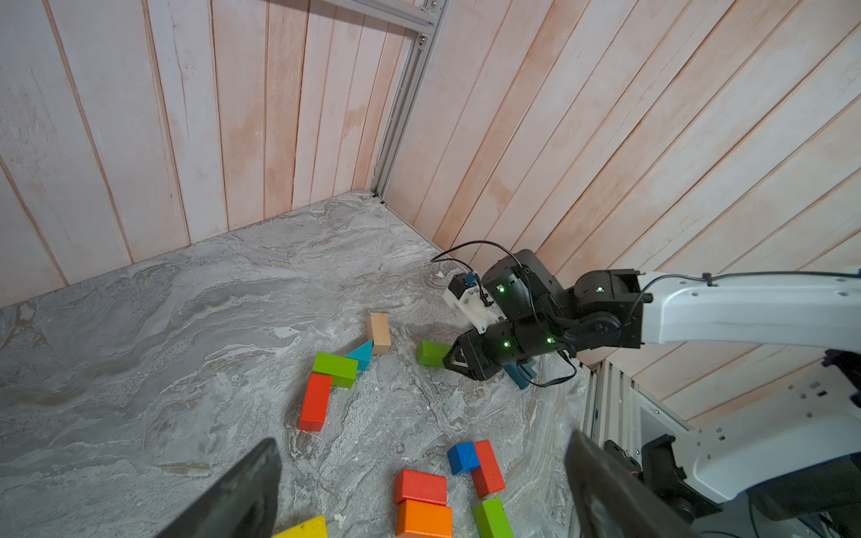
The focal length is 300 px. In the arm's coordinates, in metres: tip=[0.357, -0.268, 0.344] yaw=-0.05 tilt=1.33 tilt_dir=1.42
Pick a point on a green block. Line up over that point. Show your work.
Green block: pixel (431, 352)
Spot straight below the gripper: below the image
Gap right in the image ≈ 0.131 m
Gap up in the image ≈ 0.264 m
Image right, in the arm's axes = (cos(yaw), sin(yaw)) = (cos(-0.05), sin(-0.05)) = (0.999, -0.050)
Image up, in the arm's axes = (-sin(yaw), cos(yaw)) = (0.050, 0.999)
Move = gap right × image right + gap up × image up = 0.131 × (0.999, -0.050) + 0.264 × (0.050, 0.999) = (0.144, 0.257) m
New position = tip + move = (0.357, -0.268) + (0.144, 0.257) = (0.501, -0.011) m
Length of the move = √(0.144² + 0.257²) = 0.295 m
Lined up to begin with (within 0.02 m)? 0.295 ≥ 0.02, so no
